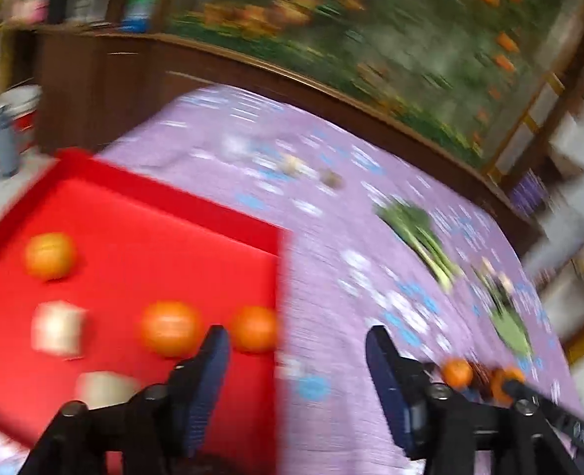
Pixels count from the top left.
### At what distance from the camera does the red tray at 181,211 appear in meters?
It's roughly 0.27 m from the lens.

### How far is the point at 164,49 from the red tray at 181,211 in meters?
Around 1.25 m.

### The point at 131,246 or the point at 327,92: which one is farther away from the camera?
I think the point at 327,92.

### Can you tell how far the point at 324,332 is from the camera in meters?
The camera is 0.26 m from the point at 324,332.

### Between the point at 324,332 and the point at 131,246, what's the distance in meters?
Roughly 0.18 m.

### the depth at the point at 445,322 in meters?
0.34 m from the camera.

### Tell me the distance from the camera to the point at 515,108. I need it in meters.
The point at 515,108 sits about 1.19 m away.

